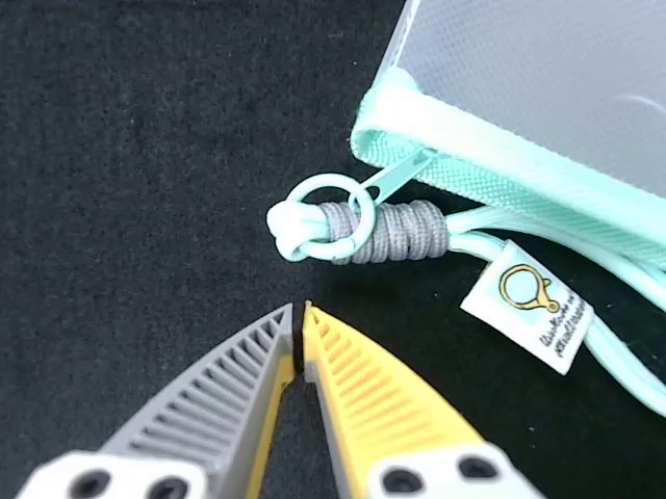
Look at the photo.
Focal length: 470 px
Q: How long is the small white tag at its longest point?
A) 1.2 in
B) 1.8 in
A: A
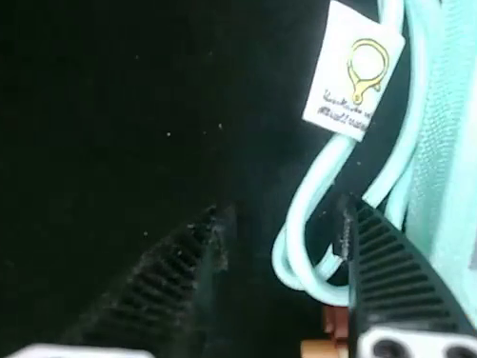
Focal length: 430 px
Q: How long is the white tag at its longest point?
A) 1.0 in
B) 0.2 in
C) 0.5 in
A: A
